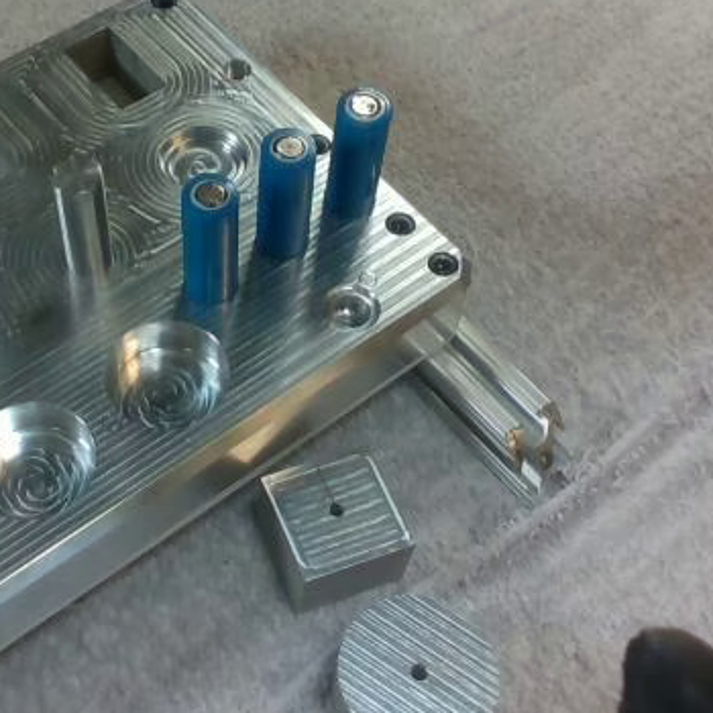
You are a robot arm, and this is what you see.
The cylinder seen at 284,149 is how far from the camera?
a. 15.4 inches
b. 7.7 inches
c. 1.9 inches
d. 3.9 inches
a.
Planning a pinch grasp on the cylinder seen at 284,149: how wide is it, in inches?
0.7 inches
